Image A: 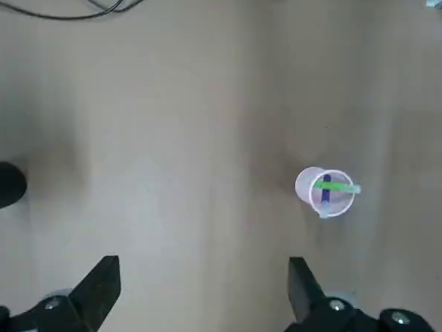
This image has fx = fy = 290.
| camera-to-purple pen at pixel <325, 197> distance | 58.2 cm |
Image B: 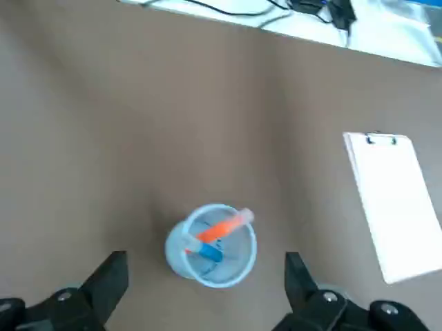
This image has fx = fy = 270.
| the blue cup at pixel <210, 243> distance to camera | 32.0 cm |
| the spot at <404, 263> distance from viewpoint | 52.3 cm |
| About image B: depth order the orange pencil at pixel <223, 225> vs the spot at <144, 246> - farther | The spot at <144, 246> |
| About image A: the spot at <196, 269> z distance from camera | 64.2 cm |
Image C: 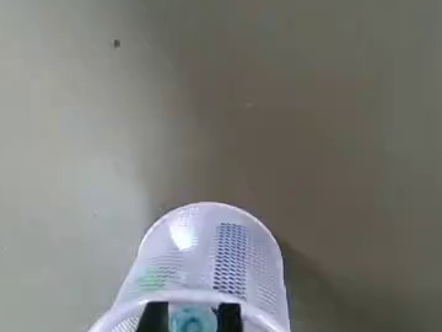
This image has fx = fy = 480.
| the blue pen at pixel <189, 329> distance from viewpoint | 16.4 cm |
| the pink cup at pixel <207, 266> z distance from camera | 18.8 cm |
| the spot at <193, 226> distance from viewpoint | 22.8 cm |
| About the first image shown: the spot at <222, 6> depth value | 59.1 cm |
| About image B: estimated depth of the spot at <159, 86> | 44.1 cm |
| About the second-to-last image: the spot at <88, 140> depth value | 37.3 cm |
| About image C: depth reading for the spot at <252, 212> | 26.0 cm |
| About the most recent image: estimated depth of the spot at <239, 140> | 24.8 cm |
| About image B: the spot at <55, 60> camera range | 38.9 cm |
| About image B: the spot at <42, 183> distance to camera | 33.6 cm |
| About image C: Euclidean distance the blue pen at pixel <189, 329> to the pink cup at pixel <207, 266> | 3.0 cm |
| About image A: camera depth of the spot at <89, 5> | 57.6 cm |
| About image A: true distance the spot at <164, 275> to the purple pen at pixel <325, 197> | 38.9 cm |
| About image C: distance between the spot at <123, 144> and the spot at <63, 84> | 4.3 cm |
